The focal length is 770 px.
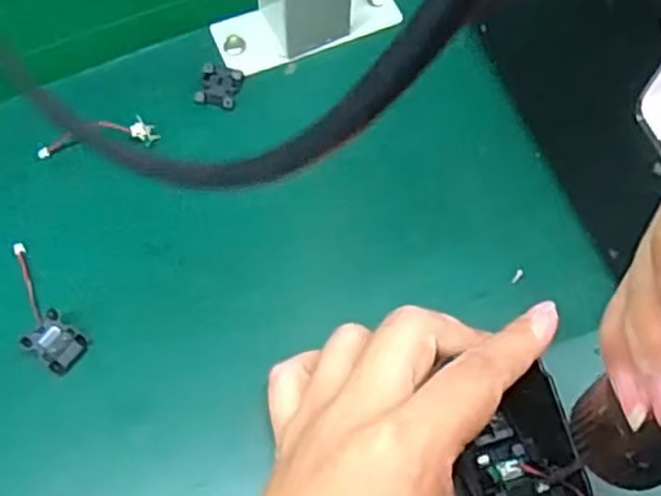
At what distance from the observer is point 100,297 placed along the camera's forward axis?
13.76 inches

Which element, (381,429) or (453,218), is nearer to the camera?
(381,429)

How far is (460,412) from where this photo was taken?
0.863 ft

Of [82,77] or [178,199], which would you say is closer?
[178,199]

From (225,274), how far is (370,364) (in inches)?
3.81

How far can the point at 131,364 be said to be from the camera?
0.34 meters

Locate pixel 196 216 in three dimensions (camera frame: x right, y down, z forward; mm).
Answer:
(-64, -15, 362)

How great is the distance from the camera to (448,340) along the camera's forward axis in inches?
11.79

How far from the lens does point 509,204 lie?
1.234 ft

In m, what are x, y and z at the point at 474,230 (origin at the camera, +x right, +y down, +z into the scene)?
(0.069, -0.008, 0.371)

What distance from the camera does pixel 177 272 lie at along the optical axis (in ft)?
1.16

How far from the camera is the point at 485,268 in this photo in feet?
1.19

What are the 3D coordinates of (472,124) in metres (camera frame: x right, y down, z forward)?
(0.071, -0.062, 0.390)

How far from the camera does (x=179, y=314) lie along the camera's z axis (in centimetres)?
34.4

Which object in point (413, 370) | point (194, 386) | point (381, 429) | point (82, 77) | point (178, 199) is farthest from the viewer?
point (82, 77)

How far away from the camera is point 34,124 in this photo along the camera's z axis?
1.275ft

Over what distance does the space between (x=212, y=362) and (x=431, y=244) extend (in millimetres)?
117

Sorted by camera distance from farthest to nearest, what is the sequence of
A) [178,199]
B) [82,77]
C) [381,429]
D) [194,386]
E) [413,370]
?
[82,77] → [178,199] → [194,386] → [413,370] → [381,429]

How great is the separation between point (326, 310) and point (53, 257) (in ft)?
0.43

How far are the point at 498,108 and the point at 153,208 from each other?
0.18 m

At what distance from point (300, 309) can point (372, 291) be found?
0.03 m
